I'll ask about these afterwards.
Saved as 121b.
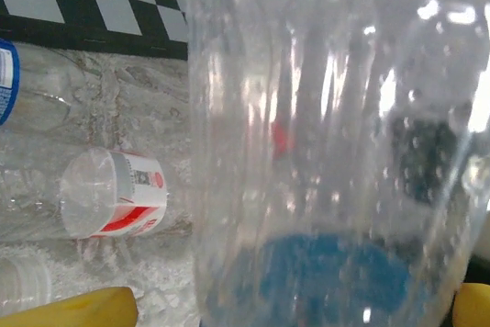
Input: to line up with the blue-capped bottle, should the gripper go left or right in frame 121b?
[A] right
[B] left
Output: [B]
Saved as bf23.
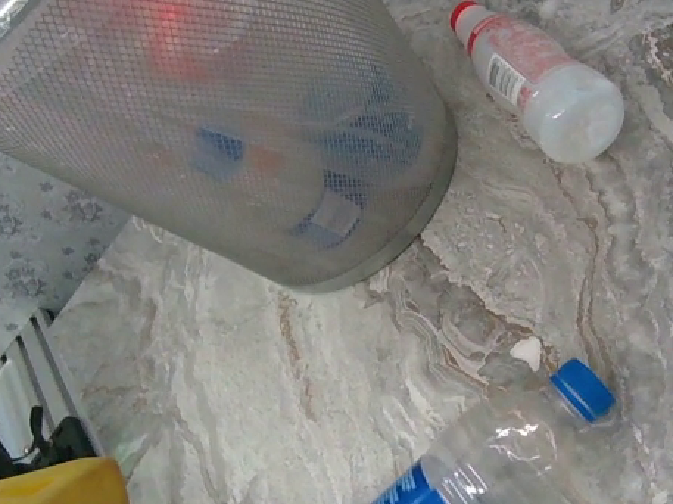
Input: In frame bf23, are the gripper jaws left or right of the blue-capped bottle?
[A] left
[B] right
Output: [A]
